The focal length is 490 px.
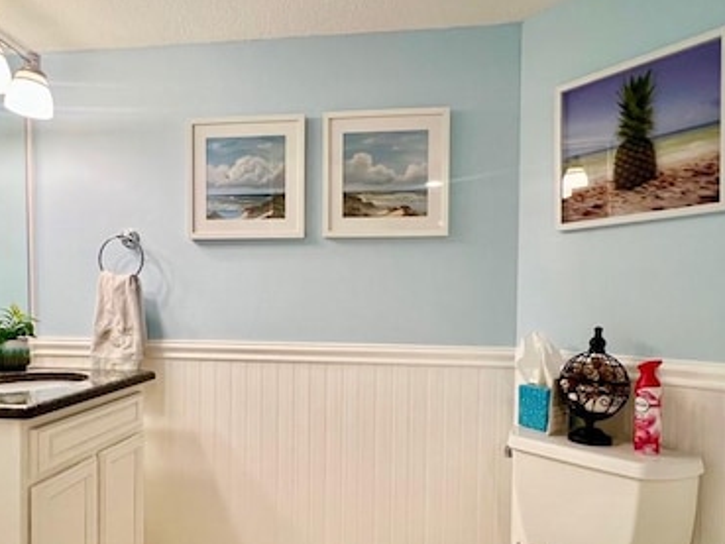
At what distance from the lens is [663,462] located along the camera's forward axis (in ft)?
4.31

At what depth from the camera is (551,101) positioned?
185cm

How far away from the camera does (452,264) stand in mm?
1902

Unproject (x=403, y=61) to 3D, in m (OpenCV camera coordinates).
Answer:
(0.14, -0.78, 1.97)

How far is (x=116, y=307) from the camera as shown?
181cm

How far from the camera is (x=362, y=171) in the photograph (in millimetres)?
1918

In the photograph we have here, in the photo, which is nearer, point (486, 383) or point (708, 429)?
point (708, 429)

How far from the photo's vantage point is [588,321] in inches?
65.9

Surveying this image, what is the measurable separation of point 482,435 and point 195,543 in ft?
3.99

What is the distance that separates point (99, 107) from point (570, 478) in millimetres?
2162

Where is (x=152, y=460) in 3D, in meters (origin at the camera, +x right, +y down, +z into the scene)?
(-0.87, 0.78, 1.84)

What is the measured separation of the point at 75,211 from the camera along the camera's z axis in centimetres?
194

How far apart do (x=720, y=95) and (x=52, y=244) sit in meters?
2.32

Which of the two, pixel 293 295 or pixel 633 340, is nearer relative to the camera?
pixel 633 340

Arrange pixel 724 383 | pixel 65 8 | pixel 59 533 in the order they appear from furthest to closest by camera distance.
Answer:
pixel 65 8
pixel 724 383
pixel 59 533

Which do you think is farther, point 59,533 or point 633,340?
point 633,340

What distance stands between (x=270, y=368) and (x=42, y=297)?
1.01 m

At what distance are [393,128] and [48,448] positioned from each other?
156cm

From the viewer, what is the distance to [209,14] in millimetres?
1816

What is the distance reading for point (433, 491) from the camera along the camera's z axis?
5.92 feet

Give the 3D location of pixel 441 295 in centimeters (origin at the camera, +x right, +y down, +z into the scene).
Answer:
(29, 11, 189)

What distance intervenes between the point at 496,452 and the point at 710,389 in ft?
2.30

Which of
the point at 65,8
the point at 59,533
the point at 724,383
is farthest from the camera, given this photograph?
the point at 65,8
